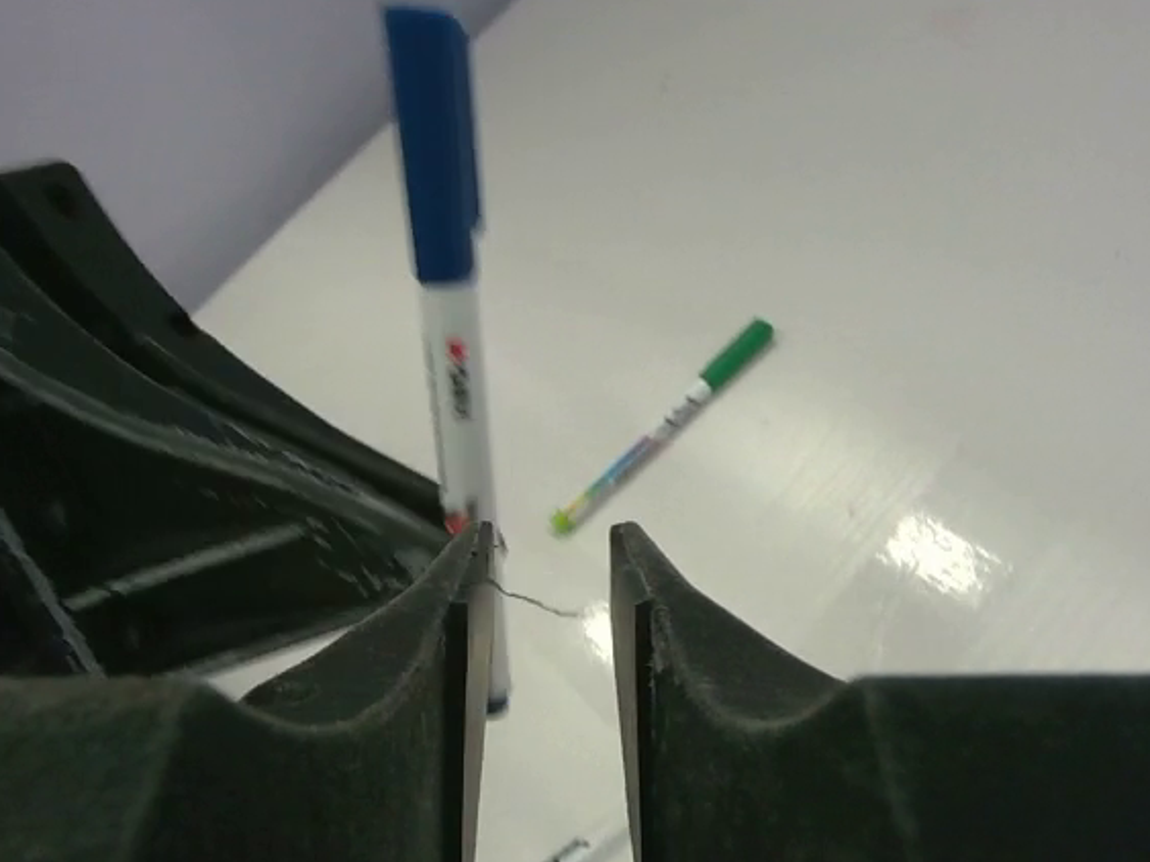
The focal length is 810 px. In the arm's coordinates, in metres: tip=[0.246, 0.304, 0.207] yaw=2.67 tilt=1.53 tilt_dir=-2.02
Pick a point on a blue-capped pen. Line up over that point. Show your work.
Blue-capped pen: at (446, 303)
Where the gripper would land: (775, 779)
Error right in the picture ≈ -0.001 m
Error up in the picture ≈ 0.025 m
Picture right, in the arm's axes = (cos(yaw), sin(yaw)) = (cos(2.67), sin(2.67)) = (-0.891, 0.454)
Picture up, in the arm's axes = (-sin(yaw), cos(yaw)) = (-0.454, -0.891)
Move = error right × picture right + error up × picture up = -0.001 × (-0.891, 0.454) + 0.025 × (-0.454, -0.891) = (-0.010, -0.023) m
New position = tip + move = (0.246, 0.304) + (-0.010, -0.023) = (0.236, 0.281) m
Distance to move = √((-0.010)² + (-0.023)²) = 0.025 m
Lined up before moving (within 0.02 m)? 0.025 ≥ 0.02, so no
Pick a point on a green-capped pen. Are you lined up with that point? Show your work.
Green-capped pen: at (675, 417)
Where the gripper would land: (775, 779)
Error right in the picture ≈ -0.018 m
Error up in the picture ≈ 0.164 m
Picture right, in the arm's axes = (cos(yaw), sin(yaw)) = (cos(2.67), sin(2.67)) = (-0.891, 0.454)
Picture up, in the arm's axes = (-sin(yaw), cos(yaw)) = (-0.454, -0.891)
Move = error right × picture right + error up × picture up = -0.018 × (-0.891, 0.454) + 0.164 × (-0.454, -0.891) = (-0.058, -0.154) m
New position = tip + move = (0.246, 0.304) + (-0.058, -0.154) = (0.188, 0.150) m
Distance to move = √((-0.058)² + (-0.154)²) = 0.165 m
Lined up (within 0.02 m)? 0.165 ≥ 0.02, so no
